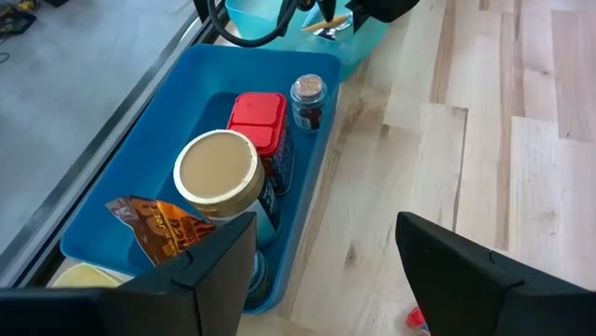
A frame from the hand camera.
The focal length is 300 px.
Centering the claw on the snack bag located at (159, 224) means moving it 0.107 meters left and 0.050 meters down.
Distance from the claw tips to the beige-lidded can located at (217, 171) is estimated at 0.119 meters.
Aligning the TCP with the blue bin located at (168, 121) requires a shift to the left.
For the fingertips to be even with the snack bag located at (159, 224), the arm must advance 0.085 meters.
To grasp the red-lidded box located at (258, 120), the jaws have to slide left.
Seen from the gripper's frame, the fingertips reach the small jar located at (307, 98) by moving 0.004 meters left, 0.021 meters up and 0.210 meters forward.
